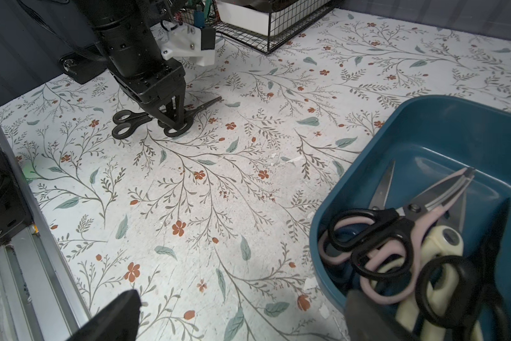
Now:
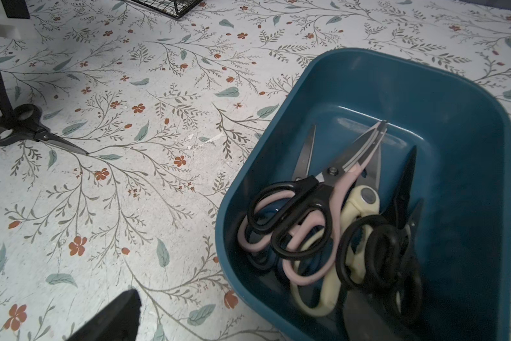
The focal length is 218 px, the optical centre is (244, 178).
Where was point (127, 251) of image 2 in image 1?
[217, 241]
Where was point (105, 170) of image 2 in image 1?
[202, 172]
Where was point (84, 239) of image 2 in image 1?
[183, 223]
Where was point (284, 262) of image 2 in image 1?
[362, 279]
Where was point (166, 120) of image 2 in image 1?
[253, 138]
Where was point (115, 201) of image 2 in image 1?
[209, 199]
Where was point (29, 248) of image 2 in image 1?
[143, 222]
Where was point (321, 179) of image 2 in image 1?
[402, 213]
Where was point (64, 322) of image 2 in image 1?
[166, 285]
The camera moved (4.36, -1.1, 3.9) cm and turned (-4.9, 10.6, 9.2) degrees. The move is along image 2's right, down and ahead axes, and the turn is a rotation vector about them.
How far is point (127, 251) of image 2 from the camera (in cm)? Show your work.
Same point in image 1: (217, 241)
Lens distortion: small
With the camera's turn undone = (217, 241) rotated by (4.9, -10.6, -9.2) degrees = (185, 230)
Disparity in x = 185 - 127 = 58 px
Pixels from centre = 185 - 244 = -59 px
Depth = (focal length * move right - pixels from centre * move ahead) / disparity = (218 * 4.36 - (-59) * 3.9) / 58 = (950.48 - (-230.1)) / 58 = 1180.58 / 58 = 20.4 cm
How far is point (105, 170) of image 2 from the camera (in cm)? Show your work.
Same point in image 1: (202, 172)
Lens distortion: small
With the camera's turn undone = (202, 172) rotated by (4.9, -10.6, -9.2) degrees = (156, 163)
Disparity in x = 156 - 105 = 51 px
Pixels from centre = 156 - 244 = -88 px
Depth = (focal length * move right - pixels from centre * move ahead) / disparity = (218 * 4.36 - (-88) * 3.9) / 51 = (950.48 - (-343.2)) / 51 = 1293.68 / 51 = 25.4 cm
